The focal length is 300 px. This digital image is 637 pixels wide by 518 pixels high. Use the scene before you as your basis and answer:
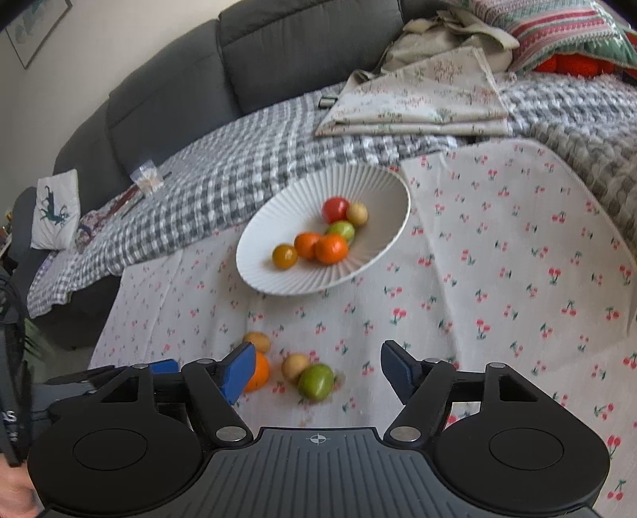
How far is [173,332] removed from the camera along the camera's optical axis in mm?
380

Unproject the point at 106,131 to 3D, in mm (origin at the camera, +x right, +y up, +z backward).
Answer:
(-907, 612, -915)

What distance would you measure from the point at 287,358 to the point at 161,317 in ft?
0.879

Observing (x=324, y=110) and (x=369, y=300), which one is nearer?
(x=369, y=300)

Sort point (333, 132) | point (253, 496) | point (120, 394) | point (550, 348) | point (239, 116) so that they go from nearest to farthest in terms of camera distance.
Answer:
point (253, 496)
point (120, 394)
point (550, 348)
point (333, 132)
point (239, 116)

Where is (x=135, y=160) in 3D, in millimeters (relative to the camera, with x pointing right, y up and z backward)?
(-733, 456, -952)

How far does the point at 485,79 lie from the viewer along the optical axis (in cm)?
35.9

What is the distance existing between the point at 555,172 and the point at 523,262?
0.134 meters

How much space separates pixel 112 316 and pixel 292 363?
0.459 meters

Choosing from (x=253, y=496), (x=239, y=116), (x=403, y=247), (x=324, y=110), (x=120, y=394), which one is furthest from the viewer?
(x=239, y=116)

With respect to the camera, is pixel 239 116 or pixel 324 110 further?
pixel 239 116

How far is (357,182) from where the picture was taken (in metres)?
0.373

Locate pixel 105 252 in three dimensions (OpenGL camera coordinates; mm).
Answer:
(-524, 56, -588)

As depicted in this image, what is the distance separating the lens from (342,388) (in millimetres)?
238

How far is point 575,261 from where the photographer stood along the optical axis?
198 millimetres

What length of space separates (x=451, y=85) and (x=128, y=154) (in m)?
1.144

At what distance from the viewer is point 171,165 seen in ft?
2.657

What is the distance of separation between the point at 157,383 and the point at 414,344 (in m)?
0.207

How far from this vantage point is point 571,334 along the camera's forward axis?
0.171 meters

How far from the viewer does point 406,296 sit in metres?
0.272

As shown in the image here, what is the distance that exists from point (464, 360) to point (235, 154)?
537 mm

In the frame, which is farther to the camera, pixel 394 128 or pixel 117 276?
pixel 117 276

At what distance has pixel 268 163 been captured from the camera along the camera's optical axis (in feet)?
1.533
